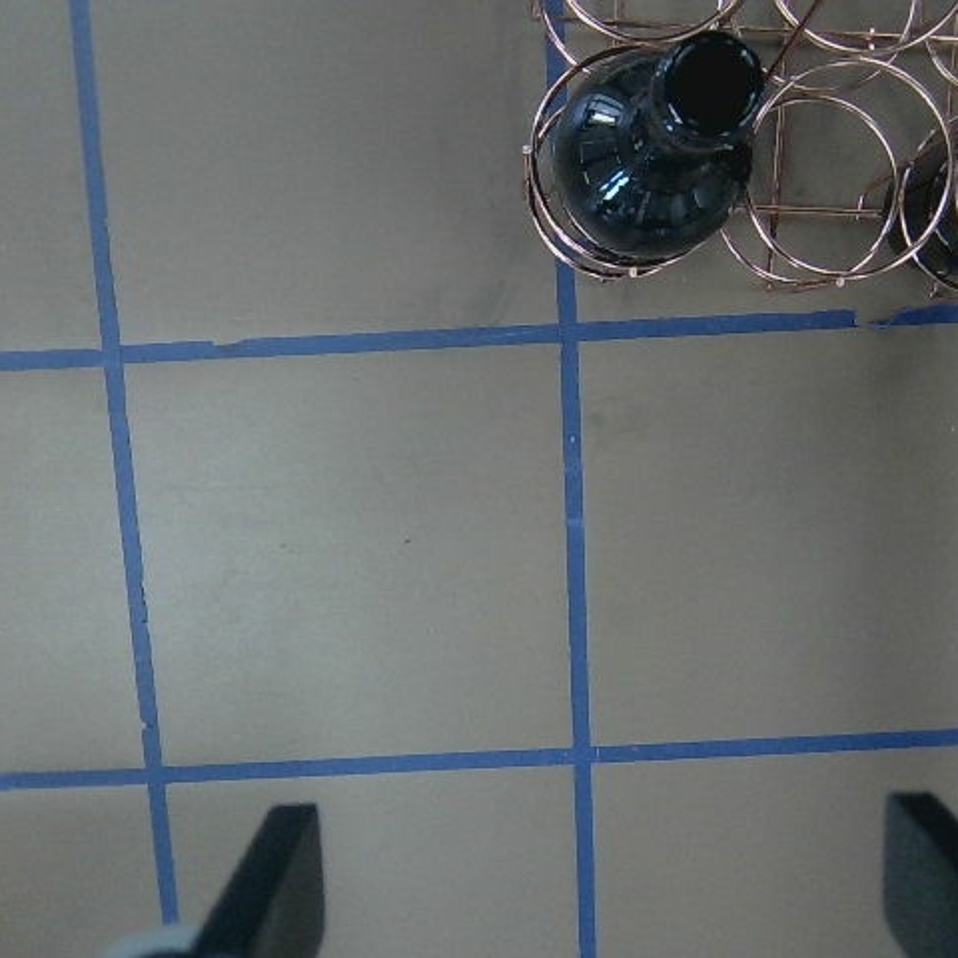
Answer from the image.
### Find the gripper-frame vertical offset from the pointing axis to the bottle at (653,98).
The gripper should go 5.9in up.

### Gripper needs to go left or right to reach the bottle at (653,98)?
Hmm, right.

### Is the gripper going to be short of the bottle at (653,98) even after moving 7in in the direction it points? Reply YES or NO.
NO

